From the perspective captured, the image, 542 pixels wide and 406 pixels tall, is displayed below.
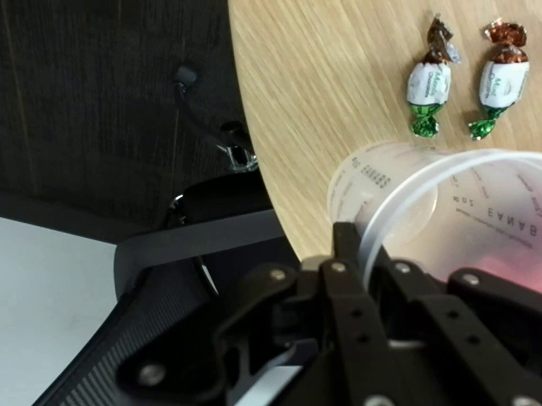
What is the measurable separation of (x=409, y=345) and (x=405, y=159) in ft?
0.305

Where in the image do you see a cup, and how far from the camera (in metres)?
[478,226], 0.199 metres

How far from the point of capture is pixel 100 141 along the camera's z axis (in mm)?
1179

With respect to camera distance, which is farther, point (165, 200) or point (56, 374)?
point (165, 200)

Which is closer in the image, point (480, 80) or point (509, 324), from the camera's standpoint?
point (509, 324)

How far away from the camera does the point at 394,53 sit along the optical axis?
0.221 metres

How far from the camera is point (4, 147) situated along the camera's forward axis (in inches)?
48.76

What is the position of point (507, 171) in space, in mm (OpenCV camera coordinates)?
(100, -13, 175)

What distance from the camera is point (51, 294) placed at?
1.095 m

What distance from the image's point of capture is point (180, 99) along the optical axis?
1004 mm

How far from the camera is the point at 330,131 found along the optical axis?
25.1 centimetres

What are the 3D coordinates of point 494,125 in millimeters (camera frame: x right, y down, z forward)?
(124, -43, 229)

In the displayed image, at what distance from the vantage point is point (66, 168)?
1.254 meters

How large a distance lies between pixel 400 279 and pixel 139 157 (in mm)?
1158

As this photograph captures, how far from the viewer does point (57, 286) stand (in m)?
1.120

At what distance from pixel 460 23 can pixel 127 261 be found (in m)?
0.408

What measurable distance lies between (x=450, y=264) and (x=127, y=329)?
418mm

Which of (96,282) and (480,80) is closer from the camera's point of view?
(480,80)
